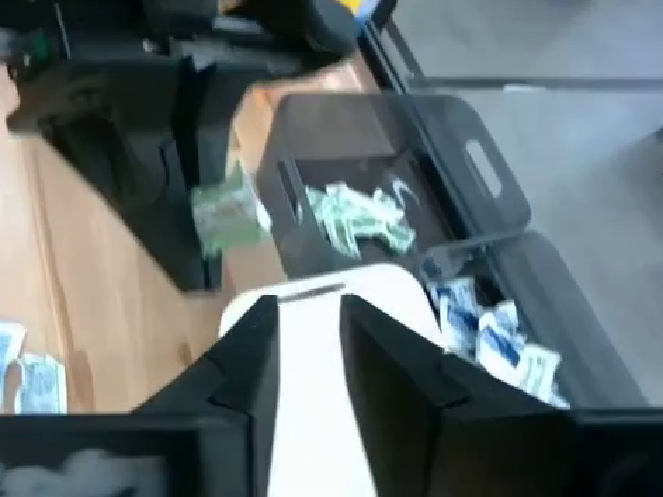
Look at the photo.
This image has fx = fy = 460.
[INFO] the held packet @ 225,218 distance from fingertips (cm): 6
